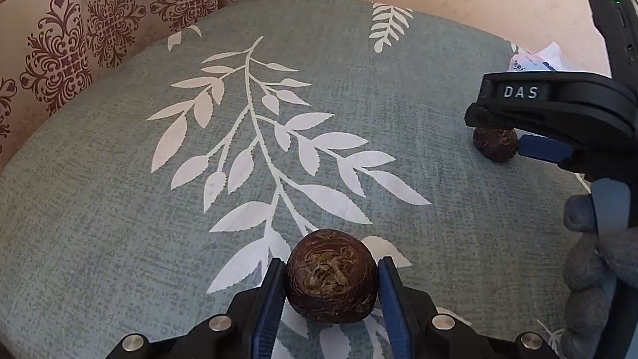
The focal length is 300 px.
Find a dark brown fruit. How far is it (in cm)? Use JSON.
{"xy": [333, 273], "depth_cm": 10.7}
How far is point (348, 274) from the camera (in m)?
0.107
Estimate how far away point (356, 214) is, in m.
0.170
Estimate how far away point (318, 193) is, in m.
0.177
